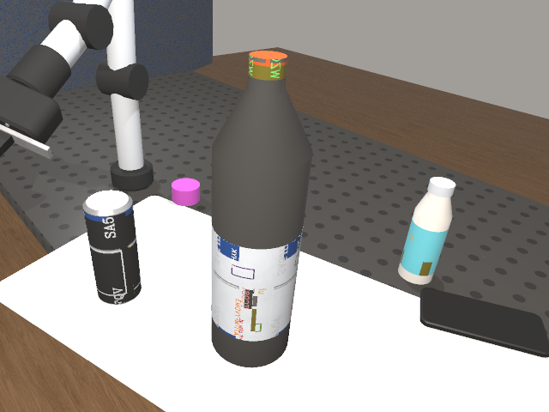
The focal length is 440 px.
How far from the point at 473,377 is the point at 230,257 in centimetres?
29.9

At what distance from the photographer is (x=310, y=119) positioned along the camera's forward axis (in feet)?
3.78

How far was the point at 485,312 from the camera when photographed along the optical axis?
0.56 m

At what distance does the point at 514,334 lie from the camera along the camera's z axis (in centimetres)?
53.1

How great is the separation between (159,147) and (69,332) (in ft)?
1.73

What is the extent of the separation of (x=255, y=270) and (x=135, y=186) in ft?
1.43

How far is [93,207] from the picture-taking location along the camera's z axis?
1.519 ft

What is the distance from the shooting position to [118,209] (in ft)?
1.53

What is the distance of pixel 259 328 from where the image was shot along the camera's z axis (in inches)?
17.21

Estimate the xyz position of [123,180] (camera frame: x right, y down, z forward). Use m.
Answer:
(-0.261, -0.044, 0.750)

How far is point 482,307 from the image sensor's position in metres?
0.57

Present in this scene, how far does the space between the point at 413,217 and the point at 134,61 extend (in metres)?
0.48

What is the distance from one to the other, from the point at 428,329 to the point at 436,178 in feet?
0.60

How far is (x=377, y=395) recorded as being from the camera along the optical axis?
17.76 inches

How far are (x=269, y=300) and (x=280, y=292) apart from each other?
0.044ft

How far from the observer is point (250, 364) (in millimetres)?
463

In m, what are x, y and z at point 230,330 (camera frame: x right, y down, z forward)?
(-0.045, 0.126, 0.445)

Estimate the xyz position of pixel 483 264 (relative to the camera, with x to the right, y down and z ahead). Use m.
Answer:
(0.304, 0.086, 0.660)
